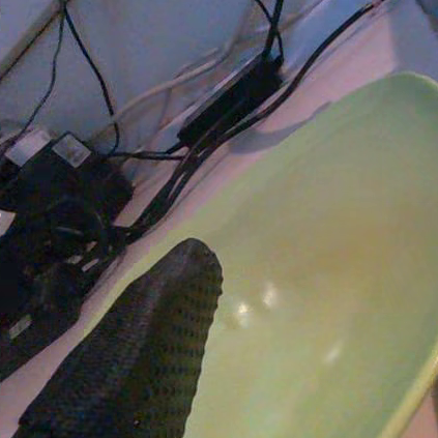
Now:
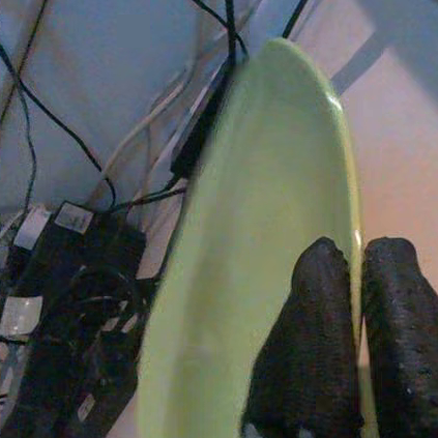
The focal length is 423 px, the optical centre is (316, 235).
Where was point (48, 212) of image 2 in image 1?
[49, 137]
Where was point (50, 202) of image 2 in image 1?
[54, 128]
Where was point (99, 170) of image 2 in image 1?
[111, 114]
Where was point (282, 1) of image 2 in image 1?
[329, 17]
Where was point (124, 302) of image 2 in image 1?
[93, 243]
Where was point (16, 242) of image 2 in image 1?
[7, 155]
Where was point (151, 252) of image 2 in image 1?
[134, 205]
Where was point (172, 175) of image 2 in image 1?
[177, 141]
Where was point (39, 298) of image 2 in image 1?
[12, 214]
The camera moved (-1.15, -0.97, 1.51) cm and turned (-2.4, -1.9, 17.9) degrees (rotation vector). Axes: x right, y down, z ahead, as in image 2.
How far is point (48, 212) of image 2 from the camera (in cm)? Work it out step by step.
In image 1: (49, 137)
Lens distortion: small
Without the rotation = (49, 137) rotated by (2.4, 1.9, -17.9) degrees = (47, 205)
Disparity in y = 205 - 212 = -7 px, too small to triangulate
Estimated depth ≈ 48.3 cm
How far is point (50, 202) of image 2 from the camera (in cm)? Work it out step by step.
In image 1: (54, 128)
Lens distortion: small
Without the rotation = (54, 128) rotated by (2.4, 1.9, -17.9) degrees = (49, 195)
Disparity in y = 195 - 202 = -7 px, too small to triangulate
Estimated depth ≈ 53.6 cm
